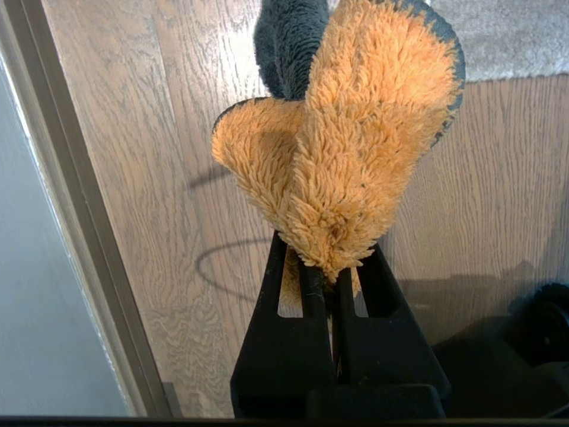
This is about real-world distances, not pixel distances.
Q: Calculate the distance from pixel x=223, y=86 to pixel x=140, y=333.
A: Between pixel x=223, y=86 and pixel x=140, y=333, the distance is 37.3 centimeters.
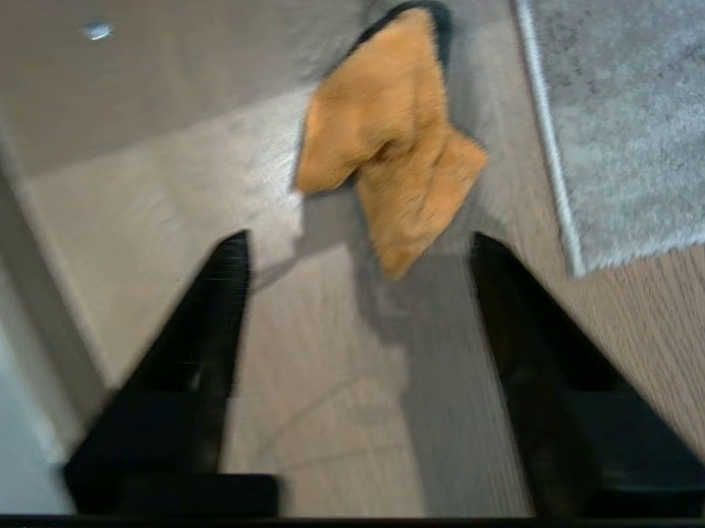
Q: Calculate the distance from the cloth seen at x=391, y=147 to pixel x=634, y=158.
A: Between the cloth seen at x=391, y=147 and pixel x=634, y=158, the distance is 18.0 centimeters.
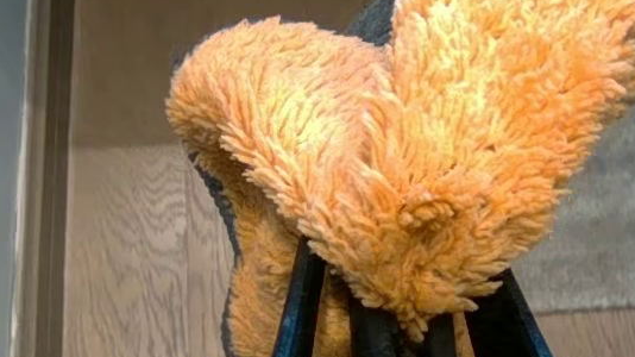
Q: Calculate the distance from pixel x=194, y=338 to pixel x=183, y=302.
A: Between pixel x=194, y=338 and pixel x=183, y=302, the distance is 3.5 centimeters.
